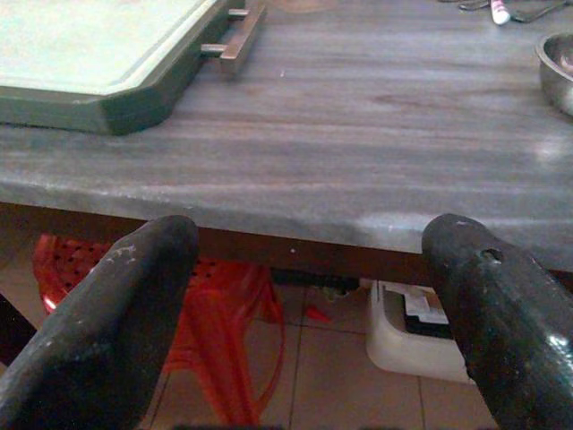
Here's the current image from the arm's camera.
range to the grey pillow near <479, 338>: not visible
depth to the red plastic stool near <224, 295>: 0.42 meters
